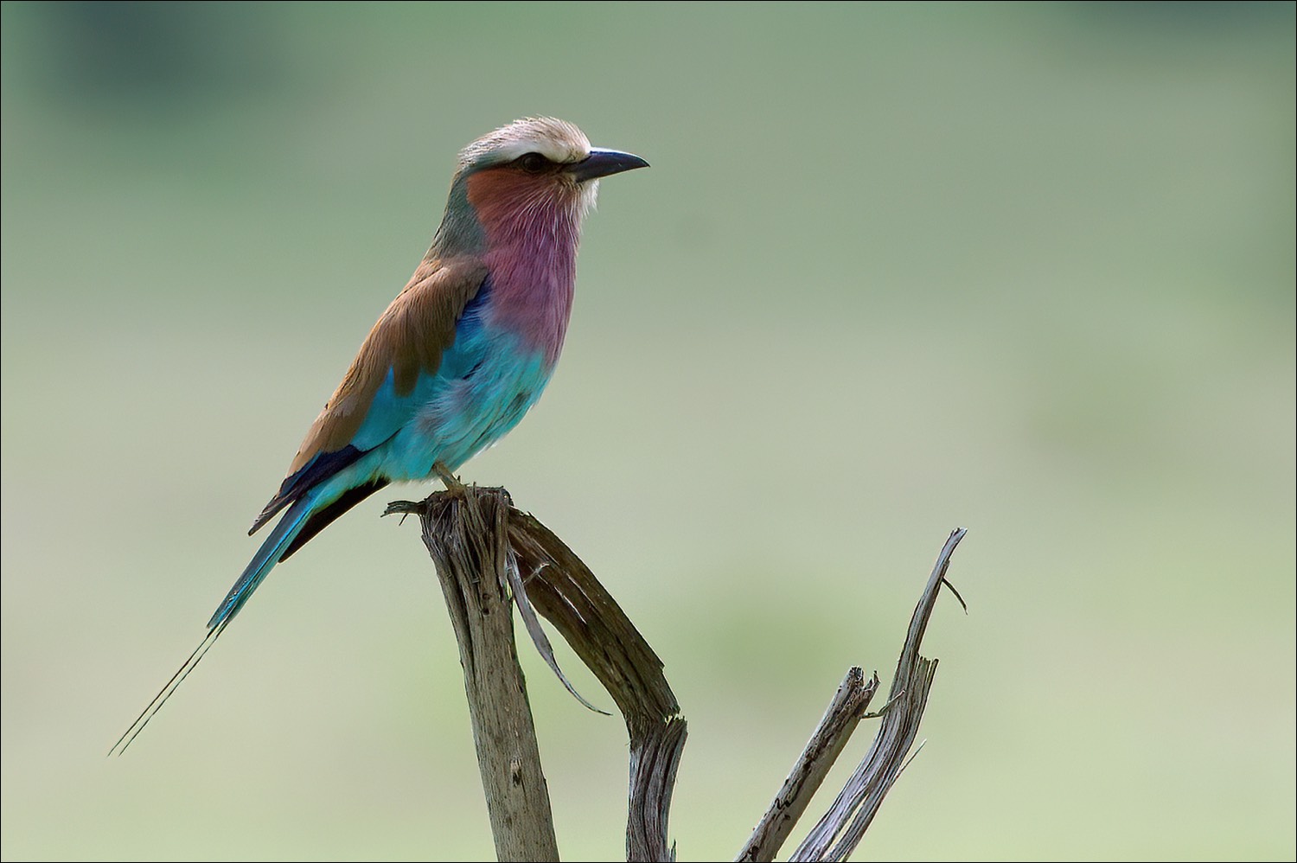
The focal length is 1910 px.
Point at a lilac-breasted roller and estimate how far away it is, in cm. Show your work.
Position in the image: (445, 345)
Endpoints: (124, 751), (585, 137)
Span in pixels = √((585 − 124)² + (751 − 137)²) = 768 px
Physical span ≈ 35.0 cm
Distance from the camera = focal length × physical span / span in pixels = 1910 × 35.0 / 768 = 87.0 cm
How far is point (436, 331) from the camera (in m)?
0.860
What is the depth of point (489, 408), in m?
0.865
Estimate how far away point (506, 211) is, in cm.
88.5
